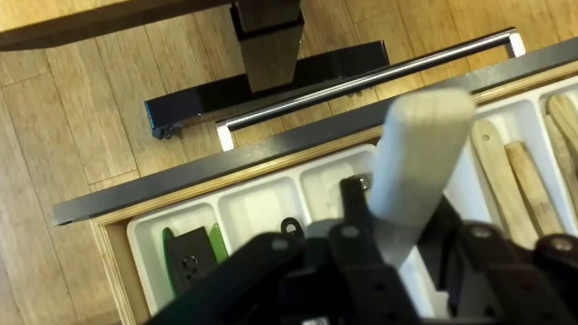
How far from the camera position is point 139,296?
506mm

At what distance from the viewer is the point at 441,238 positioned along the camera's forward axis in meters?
0.136

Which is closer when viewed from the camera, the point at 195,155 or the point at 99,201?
the point at 99,201

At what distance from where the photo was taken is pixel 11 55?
1.315 meters

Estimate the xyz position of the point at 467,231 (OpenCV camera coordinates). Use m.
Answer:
(0.048, 0.019, 0.128)

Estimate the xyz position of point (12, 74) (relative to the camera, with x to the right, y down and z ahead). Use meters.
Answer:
(-0.750, -0.238, 1.316)

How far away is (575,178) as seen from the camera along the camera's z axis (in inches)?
22.05

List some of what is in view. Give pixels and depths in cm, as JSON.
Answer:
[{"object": "white tray", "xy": [295, 178], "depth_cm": 51.8}, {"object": "pale wooden handle", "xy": [422, 143], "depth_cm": 11.9}]

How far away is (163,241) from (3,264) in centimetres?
101.2

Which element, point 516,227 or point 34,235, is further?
point 34,235

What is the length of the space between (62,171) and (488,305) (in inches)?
54.64

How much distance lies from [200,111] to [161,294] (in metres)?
0.718

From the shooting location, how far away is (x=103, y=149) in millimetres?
1326

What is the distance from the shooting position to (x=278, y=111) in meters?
0.490

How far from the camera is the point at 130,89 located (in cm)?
132.5

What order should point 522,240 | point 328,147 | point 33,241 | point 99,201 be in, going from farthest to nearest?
1. point 33,241
2. point 522,240
3. point 328,147
4. point 99,201

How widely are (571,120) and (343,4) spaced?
0.887 metres

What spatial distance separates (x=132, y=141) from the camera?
1330 mm
